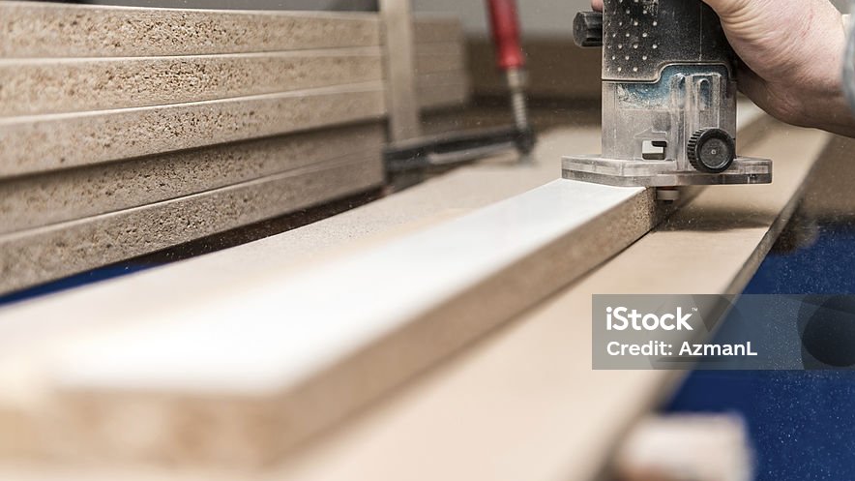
**Tell me which of the red clamp handle at (501, 5) and the wooden board at (332, 329) sits nearer to the lens. Reply in plain English.**
Comparing how far the red clamp handle at (501, 5) and the wooden board at (332, 329) are from the camera, the nearer is the wooden board.

